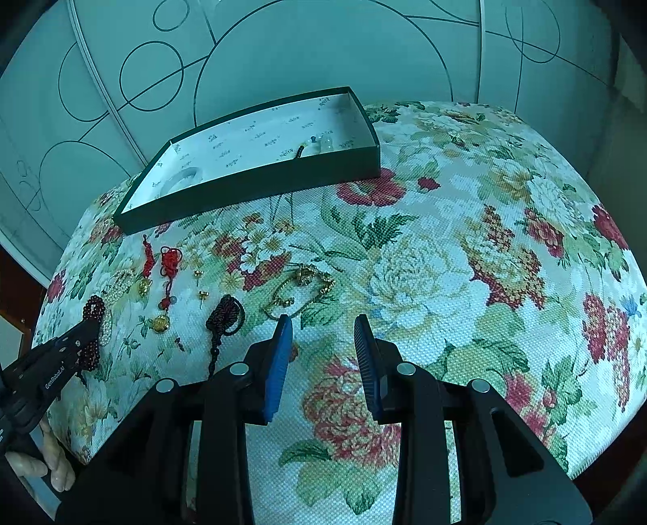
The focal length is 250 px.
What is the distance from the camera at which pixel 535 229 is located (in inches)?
6.30

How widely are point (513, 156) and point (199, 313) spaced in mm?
370

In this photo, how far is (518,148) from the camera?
0.23m

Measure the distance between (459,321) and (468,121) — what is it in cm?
31.2

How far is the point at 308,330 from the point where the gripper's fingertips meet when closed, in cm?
2.5

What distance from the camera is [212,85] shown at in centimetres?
32.6

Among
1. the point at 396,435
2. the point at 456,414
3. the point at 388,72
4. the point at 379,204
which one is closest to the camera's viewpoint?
the point at 456,414

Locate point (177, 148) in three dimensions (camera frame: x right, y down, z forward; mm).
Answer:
(-270, -209, 369)

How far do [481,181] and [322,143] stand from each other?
0.18 metres

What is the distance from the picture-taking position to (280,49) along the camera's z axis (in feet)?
0.95

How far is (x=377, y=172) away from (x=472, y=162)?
0.12 meters

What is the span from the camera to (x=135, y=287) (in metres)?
0.20

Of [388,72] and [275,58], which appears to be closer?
[275,58]

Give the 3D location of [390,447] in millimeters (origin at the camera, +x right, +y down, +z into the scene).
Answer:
(35, 100, 102)

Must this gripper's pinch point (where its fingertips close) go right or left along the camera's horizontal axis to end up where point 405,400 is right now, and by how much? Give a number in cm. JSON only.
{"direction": "right", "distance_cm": 2.4}

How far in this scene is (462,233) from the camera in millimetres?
172

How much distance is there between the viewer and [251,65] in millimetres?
308

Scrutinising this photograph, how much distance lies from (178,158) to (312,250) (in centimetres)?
35.1

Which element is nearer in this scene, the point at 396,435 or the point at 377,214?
the point at 396,435

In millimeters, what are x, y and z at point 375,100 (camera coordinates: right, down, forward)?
(92, -288, 375)

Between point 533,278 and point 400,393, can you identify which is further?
point 533,278

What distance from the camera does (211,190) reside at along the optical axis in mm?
221

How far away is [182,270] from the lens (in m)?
0.20

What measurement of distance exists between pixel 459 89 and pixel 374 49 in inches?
7.23

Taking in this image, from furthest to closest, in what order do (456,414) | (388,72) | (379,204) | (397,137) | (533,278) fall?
(388,72), (397,137), (379,204), (533,278), (456,414)

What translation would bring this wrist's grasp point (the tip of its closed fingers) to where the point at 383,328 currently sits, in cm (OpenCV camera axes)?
(3.5, 0.4, 1.4)

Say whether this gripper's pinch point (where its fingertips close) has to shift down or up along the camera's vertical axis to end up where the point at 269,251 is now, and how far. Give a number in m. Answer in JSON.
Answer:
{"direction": "up", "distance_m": 0.044}
